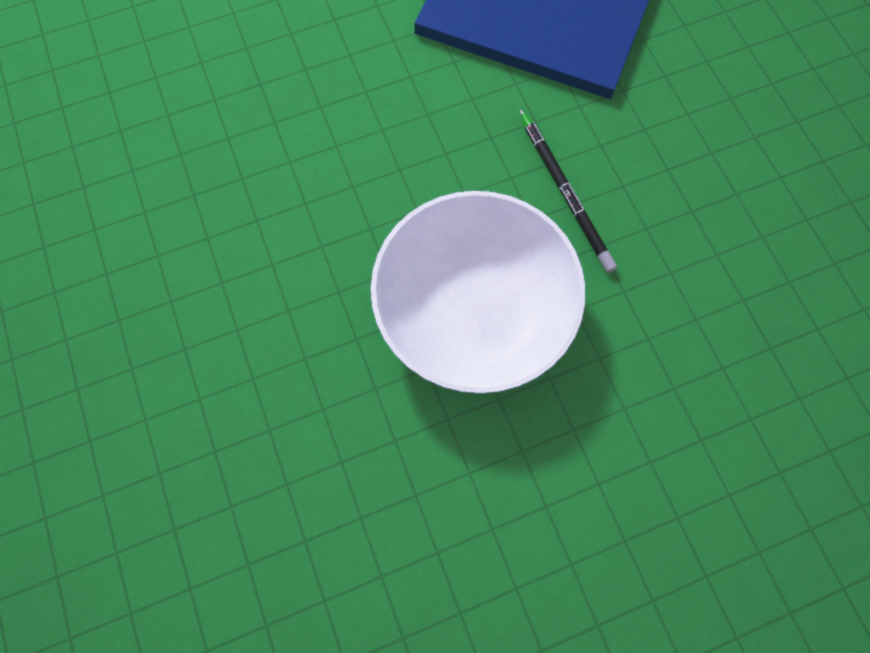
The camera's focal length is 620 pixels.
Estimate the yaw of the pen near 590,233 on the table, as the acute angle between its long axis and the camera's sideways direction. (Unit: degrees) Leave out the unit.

66

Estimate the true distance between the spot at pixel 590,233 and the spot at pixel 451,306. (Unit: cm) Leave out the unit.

10.9

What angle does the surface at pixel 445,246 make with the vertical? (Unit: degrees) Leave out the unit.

54

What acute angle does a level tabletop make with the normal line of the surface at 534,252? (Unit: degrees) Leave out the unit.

44

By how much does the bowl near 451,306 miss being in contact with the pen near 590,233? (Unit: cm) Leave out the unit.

3.6

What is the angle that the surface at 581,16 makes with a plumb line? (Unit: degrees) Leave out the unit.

90

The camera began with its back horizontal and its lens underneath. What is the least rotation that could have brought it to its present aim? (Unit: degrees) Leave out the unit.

17

